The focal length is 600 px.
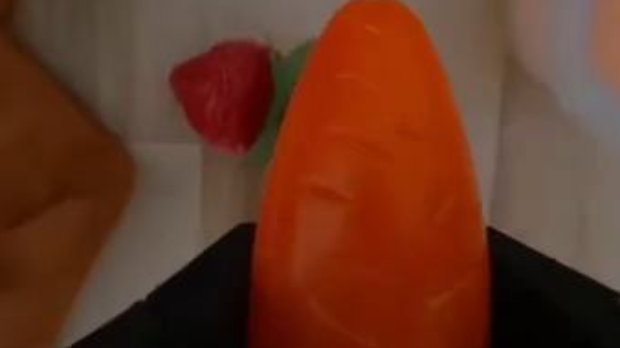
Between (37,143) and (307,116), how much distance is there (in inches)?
4.45

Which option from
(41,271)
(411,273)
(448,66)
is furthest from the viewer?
(448,66)

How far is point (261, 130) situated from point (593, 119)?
3.14 inches

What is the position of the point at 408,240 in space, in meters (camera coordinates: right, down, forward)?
(0.013, 0.009, 0.078)

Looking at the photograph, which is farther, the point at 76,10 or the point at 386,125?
the point at 76,10

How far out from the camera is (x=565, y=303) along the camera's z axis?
0.074 meters

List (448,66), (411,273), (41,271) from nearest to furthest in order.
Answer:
1. (411,273)
2. (41,271)
3. (448,66)

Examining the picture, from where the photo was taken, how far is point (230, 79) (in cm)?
15.4

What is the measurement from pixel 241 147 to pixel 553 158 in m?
0.100

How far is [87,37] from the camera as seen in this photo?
17.0cm

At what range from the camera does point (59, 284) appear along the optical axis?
159 mm

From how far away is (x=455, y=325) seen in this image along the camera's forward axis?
7.9 centimetres

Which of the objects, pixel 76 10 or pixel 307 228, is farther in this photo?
pixel 76 10

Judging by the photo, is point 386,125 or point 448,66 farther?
point 448,66

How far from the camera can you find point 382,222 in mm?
78

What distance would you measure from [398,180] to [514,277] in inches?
0.89

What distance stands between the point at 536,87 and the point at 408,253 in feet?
0.416

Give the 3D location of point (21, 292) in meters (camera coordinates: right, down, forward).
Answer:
(-0.076, 0.031, 0.156)

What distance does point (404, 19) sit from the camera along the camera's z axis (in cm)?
8.8

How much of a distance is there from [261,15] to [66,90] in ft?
0.199

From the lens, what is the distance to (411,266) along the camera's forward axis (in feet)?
0.254

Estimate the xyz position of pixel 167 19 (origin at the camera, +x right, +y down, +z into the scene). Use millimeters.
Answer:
(-41, -45, 171)

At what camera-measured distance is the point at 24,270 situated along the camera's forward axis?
15.8 cm
